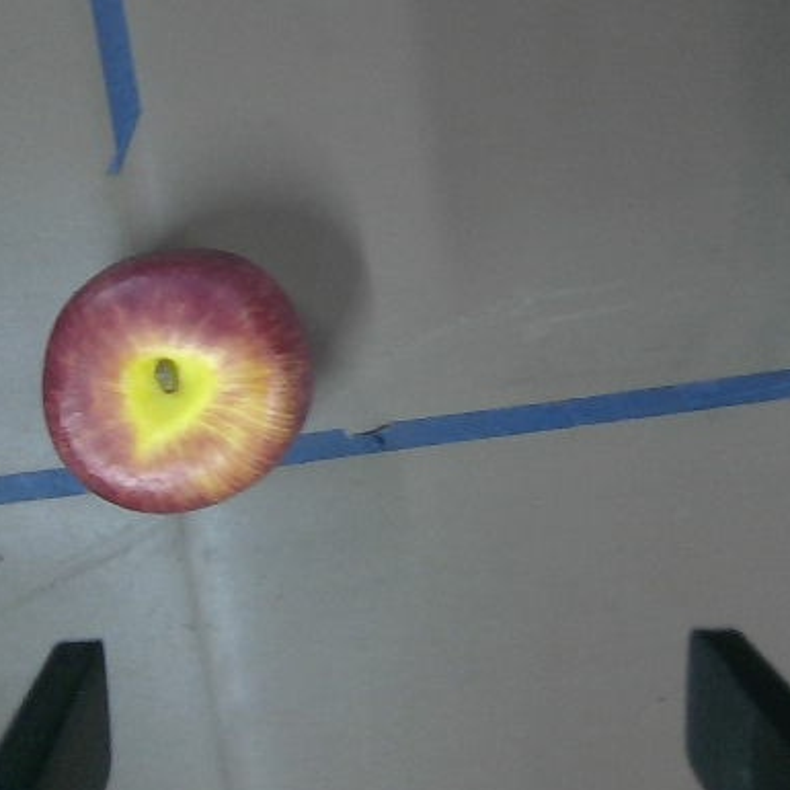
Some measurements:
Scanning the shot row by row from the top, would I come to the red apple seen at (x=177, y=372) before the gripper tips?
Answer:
yes
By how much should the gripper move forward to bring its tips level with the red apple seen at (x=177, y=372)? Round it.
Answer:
around 9 centimetres
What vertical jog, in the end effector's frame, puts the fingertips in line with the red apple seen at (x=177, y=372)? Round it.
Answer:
up 3 centimetres
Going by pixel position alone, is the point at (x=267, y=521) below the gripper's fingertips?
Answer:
no
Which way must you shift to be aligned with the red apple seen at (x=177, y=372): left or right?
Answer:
left
